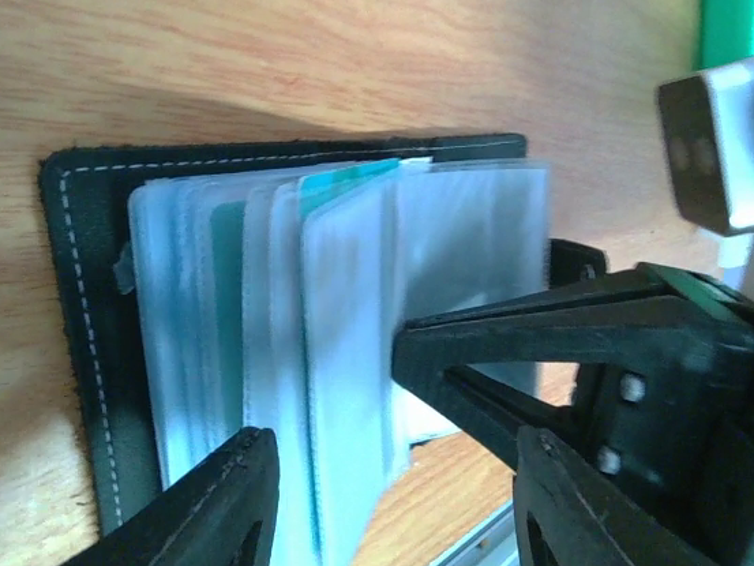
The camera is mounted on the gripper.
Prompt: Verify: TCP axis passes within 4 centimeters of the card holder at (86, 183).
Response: no

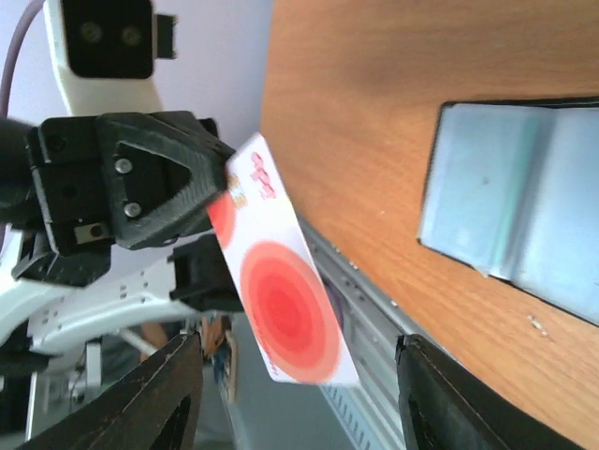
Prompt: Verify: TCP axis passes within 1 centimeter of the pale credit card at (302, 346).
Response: no

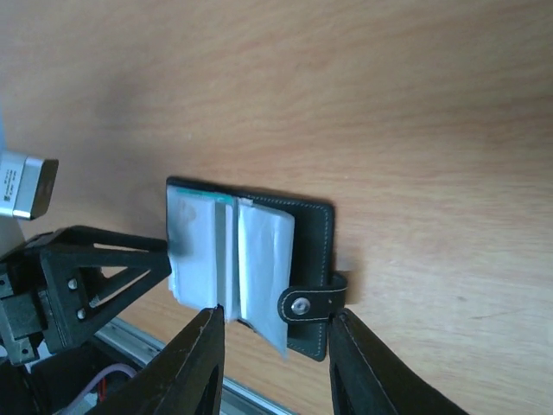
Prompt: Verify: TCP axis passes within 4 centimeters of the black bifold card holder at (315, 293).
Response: no

